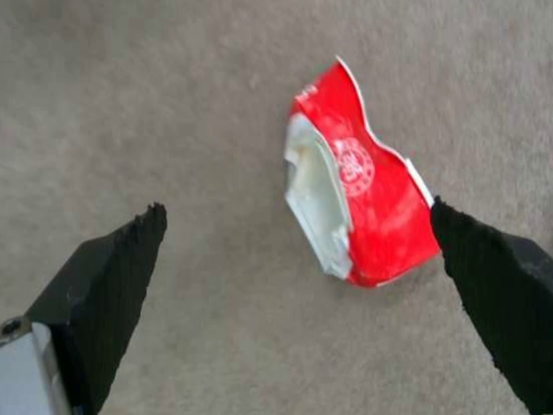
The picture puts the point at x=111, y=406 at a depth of 0.274 m.
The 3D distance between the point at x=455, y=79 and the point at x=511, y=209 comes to 0.107 m.
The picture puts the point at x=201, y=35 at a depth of 0.329 m.
